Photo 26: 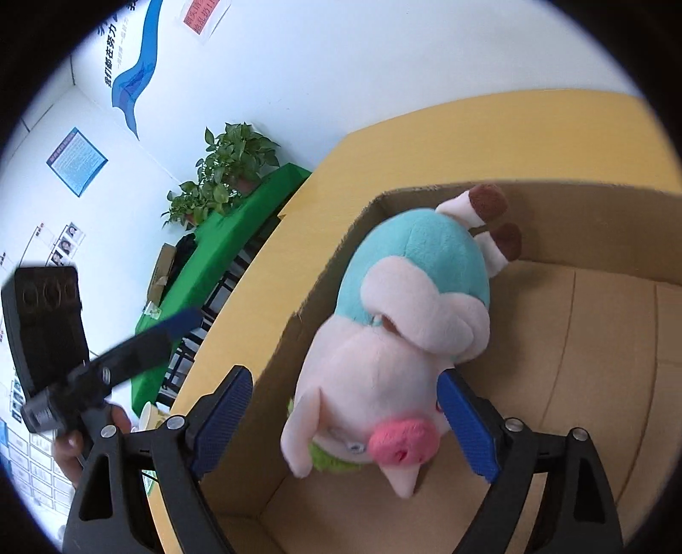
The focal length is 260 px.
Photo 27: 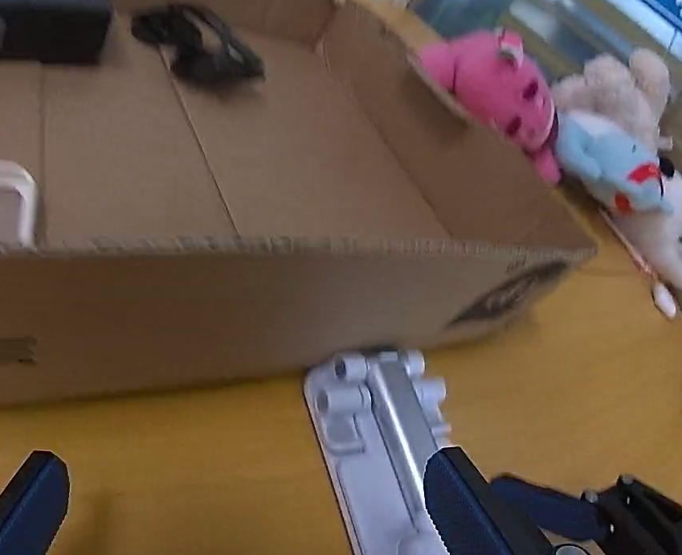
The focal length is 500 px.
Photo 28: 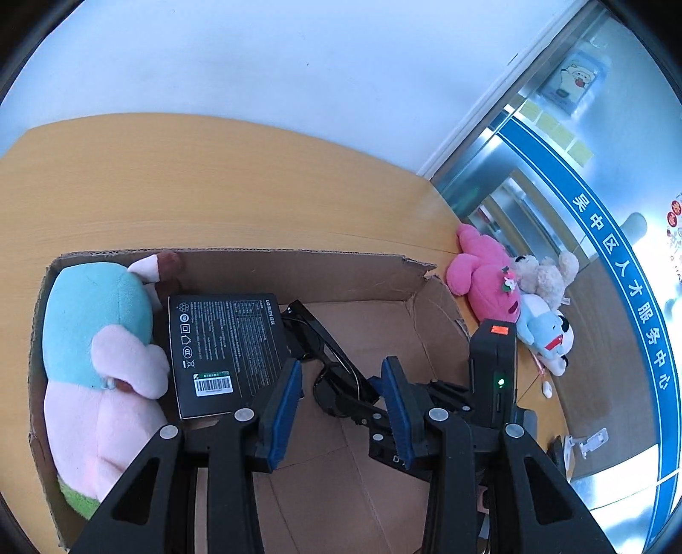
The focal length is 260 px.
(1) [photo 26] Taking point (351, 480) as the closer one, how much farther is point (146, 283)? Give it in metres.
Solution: 1.581
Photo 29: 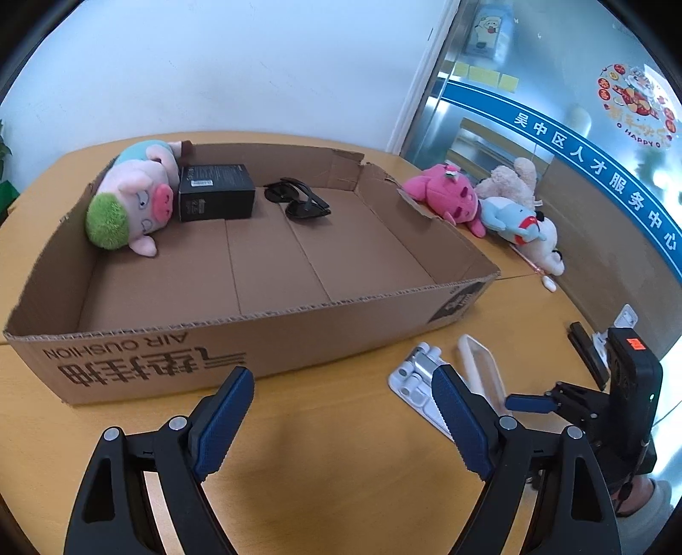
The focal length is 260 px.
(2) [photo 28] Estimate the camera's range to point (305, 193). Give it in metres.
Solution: 0.449
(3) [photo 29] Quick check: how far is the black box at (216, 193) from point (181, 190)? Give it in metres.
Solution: 0.045
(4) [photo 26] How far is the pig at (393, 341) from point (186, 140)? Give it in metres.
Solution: 1.663
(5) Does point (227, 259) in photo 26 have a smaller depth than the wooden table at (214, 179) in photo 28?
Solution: No
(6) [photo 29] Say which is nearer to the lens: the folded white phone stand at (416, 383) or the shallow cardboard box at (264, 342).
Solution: shallow cardboard box
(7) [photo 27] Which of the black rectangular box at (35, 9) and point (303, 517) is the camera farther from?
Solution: black rectangular box at (35, 9)
